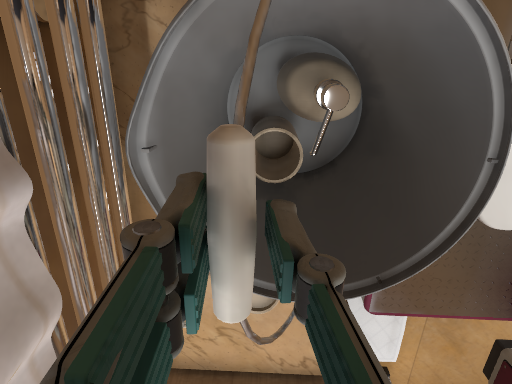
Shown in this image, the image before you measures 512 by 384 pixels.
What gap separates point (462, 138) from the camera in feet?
0.891

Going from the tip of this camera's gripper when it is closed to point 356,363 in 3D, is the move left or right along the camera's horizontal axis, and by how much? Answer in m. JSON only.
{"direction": "right", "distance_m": 0.029}

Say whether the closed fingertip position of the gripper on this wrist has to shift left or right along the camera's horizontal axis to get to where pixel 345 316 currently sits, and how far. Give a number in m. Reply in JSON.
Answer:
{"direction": "right", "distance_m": 0.030}

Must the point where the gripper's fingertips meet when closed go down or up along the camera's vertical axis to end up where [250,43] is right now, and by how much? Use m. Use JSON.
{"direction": "up", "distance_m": 0.075}

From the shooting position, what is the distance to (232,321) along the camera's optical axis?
0.462ft

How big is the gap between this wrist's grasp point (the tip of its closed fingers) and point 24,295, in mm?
137

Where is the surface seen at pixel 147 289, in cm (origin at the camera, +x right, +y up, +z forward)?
(-2.5, -2.3, 7.4)

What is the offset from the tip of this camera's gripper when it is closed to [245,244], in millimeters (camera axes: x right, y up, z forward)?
(3, -2, -5)

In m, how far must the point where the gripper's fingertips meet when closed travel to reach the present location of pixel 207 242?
0.016

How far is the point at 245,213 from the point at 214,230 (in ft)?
0.047

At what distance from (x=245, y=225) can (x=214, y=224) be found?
12 mm

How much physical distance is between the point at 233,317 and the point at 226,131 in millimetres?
82

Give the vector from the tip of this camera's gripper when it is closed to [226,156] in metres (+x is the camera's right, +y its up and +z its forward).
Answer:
(-0.003, 0.031, -0.020)

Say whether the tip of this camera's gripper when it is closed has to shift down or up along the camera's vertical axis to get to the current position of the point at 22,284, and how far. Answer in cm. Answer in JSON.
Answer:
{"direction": "down", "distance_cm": 3.3}

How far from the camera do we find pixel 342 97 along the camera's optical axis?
312 millimetres

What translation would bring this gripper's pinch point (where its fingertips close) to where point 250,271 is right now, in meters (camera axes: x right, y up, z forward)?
(0.005, -0.015, 0.004)

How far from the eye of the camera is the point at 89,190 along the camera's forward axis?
284 mm

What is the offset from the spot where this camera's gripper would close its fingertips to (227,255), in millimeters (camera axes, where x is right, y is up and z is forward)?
(-4, -7, -5)

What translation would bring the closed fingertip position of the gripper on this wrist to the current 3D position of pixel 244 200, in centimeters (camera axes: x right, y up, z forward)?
(0.3, 1.6, -1.2)

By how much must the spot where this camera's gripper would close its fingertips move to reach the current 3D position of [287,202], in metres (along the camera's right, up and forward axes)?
(0.021, 0.014, 0.009)
